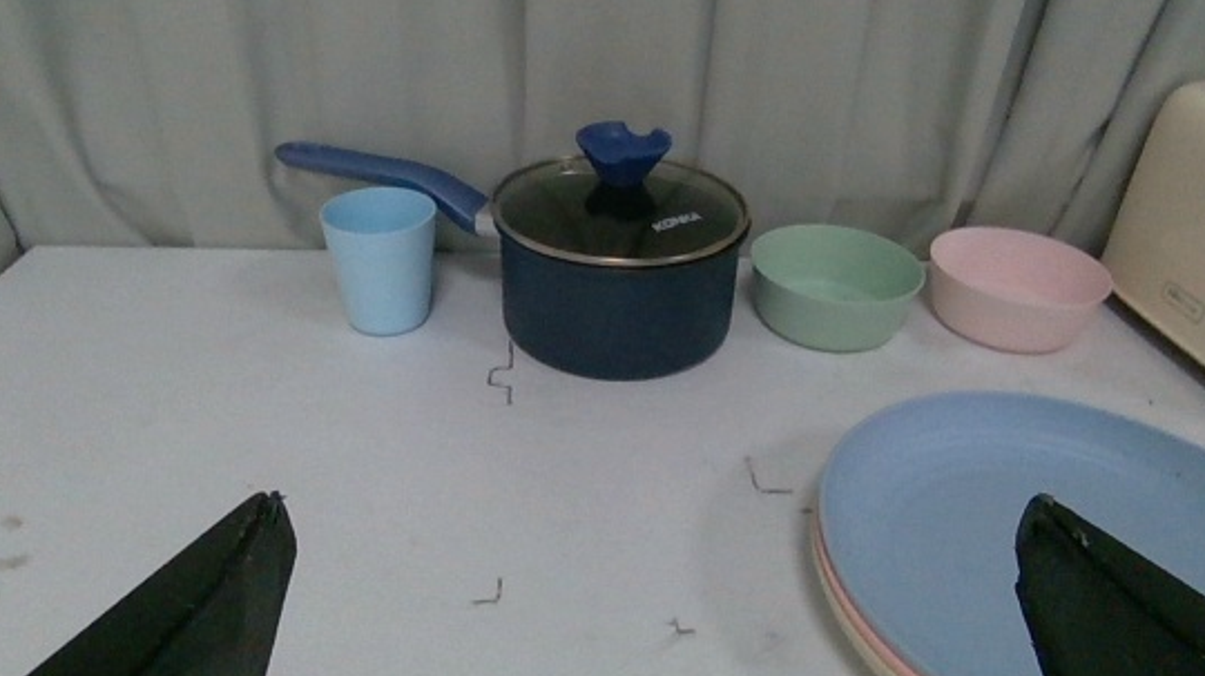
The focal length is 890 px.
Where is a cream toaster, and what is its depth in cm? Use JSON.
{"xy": [1188, 246], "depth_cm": 58.3}
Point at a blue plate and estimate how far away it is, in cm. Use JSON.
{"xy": [924, 489], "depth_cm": 46.3}
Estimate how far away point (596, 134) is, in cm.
56.4
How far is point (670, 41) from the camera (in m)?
0.605
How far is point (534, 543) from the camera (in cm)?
44.9
